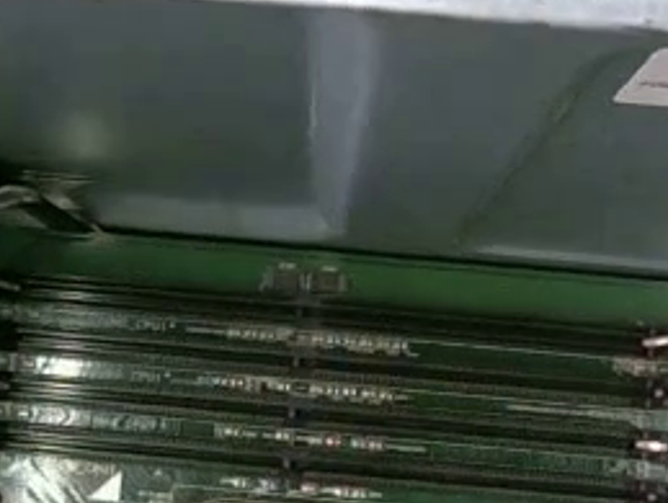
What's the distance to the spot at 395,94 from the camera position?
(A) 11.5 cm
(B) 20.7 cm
(A) 11.5 cm
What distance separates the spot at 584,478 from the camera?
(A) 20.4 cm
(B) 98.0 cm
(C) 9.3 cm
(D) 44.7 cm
(A) 20.4 cm
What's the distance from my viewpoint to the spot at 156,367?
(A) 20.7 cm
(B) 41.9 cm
(A) 20.7 cm
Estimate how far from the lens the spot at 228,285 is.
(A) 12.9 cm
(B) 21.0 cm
(B) 21.0 cm
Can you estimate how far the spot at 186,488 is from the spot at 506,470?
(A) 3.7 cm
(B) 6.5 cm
(B) 6.5 cm
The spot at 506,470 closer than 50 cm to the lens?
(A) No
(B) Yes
(B) Yes
